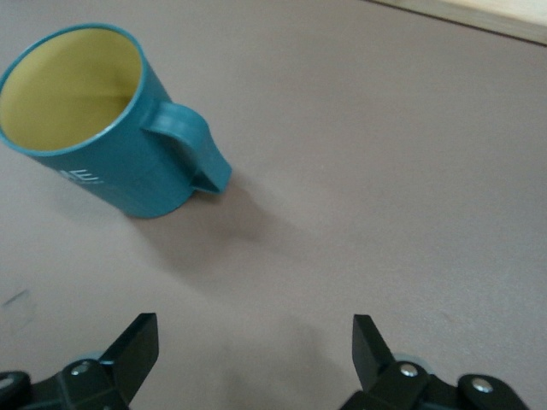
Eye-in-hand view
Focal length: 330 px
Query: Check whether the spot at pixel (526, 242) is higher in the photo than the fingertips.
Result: Yes.
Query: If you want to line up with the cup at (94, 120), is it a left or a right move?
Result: Left.
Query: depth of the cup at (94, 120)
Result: 221 millimeters.
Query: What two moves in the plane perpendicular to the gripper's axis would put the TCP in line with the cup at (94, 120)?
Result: 112 millimeters to the left, 116 millimeters up.
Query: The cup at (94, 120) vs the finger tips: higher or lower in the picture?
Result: Higher.
